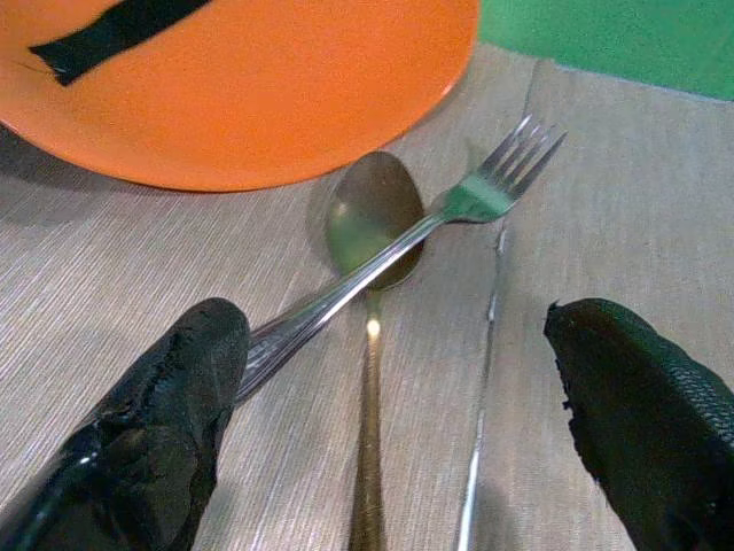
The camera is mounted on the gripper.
Am I right that the fork at [458, 207] is closer to the camera than the point at [164, 366], or not?
no
Depth of the point at [365, 459] from the viewer in meters?
0.144 metres
The point at [643, 355] or the point at [343, 242]: which one is farther away from the camera?
the point at [343, 242]
Is the point at [185, 229] less than 0.3 metres out from the lens?
yes
Can you tell how far the point at [657, 530] is from the camera in meters?
0.066 metres
